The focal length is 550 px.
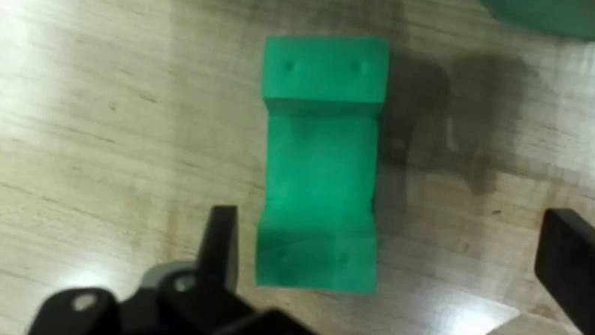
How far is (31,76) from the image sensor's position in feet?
0.683

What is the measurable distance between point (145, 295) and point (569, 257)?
10.7 centimetres

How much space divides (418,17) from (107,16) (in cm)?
11.3

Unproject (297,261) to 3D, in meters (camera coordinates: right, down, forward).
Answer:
(0.000, 0.029, 0.169)

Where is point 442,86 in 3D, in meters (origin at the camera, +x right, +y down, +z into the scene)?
(0.051, -0.029, 0.195)

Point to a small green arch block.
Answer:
(321,167)

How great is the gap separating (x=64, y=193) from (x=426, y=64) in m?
0.145

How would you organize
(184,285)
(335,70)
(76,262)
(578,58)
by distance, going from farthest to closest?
(76,262) → (578,58) → (335,70) → (184,285)

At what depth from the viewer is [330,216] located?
0.175 metres

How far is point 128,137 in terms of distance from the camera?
0.208 metres

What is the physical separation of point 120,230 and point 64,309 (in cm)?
11.5

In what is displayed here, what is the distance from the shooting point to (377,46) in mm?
160

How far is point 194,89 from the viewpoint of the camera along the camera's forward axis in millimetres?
204

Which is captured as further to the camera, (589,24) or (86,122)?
(86,122)

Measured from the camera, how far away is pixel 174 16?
201 millimetres

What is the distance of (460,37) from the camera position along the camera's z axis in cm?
19.3

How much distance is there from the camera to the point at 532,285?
20.2cm

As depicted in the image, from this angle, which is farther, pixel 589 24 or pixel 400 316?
pixel 400 316
